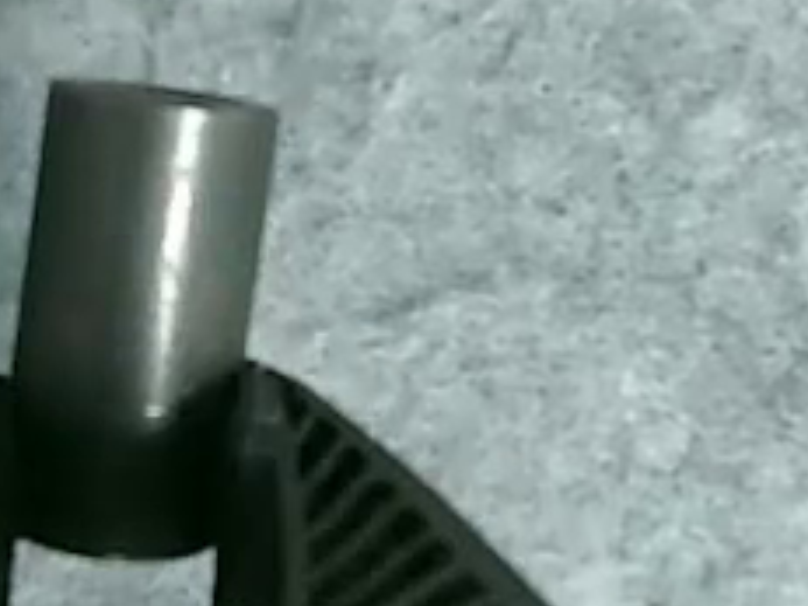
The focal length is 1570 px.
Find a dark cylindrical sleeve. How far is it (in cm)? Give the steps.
Position in the image: (159, 225)
Edge pixels: (103, 554), (166, 88)
Span in the image = √((166 - 103)² + (554 - 88)²) = 470 px
Real span ≈ 3.7 cm
Depth = focal length · real span / span in the image = 1570 · 3.7 / 470 = 12.4 cm
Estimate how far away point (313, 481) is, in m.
0.112
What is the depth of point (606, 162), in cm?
18.4
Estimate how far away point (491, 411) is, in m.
0.173
